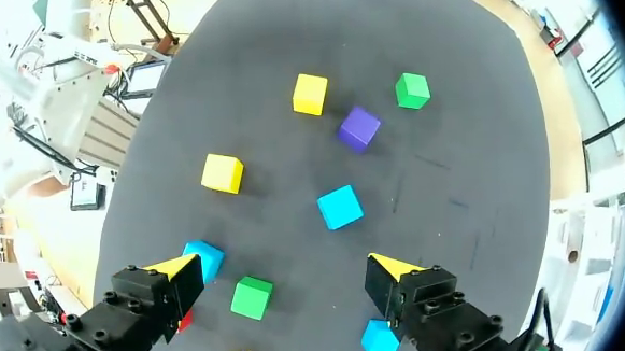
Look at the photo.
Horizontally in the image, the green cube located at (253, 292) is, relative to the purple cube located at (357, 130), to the left.
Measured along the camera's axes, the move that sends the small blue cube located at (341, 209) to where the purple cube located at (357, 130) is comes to 2 cm right, 7 cm up and 1 cm forward.
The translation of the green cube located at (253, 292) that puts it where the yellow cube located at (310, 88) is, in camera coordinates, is 5 cm right, 19 cm up and 3 cm forward.
